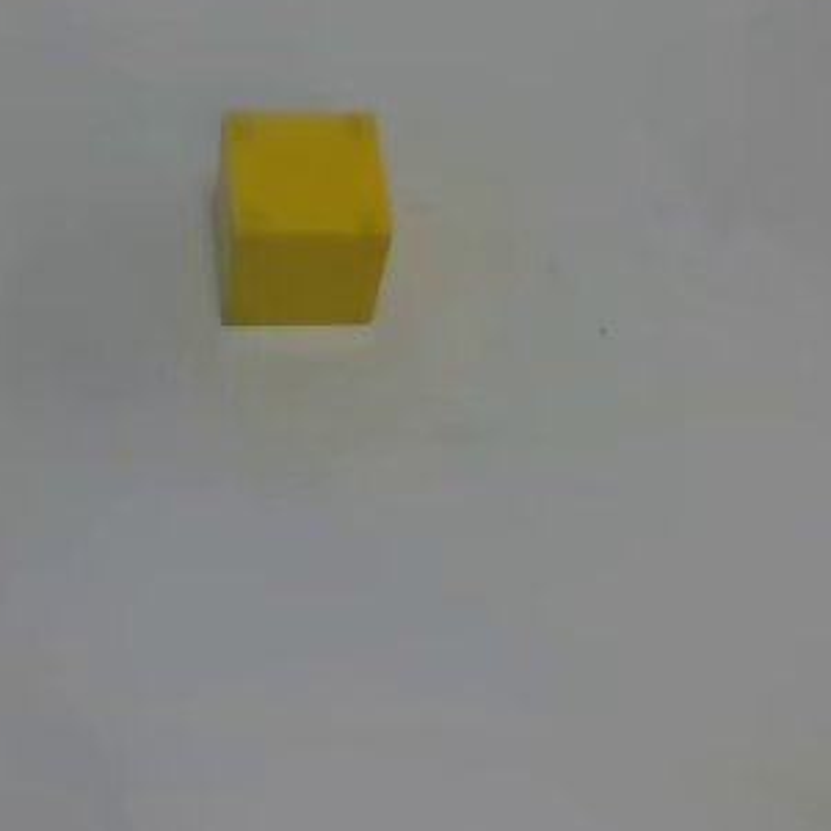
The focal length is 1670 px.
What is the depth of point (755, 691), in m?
0.387
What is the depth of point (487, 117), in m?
0.494
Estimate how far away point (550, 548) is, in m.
0.409
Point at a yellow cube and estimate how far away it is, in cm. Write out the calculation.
Pixel: (305, 219)
Opposite edges: (305, 114), (305, 324)
Size in pixels = 324 - 114 = 210 px
Real size ≈ 5.5 cm
Depth = focal length · real size / size in pixels = 1670 · 5.5 / 210 = 43.7 cm
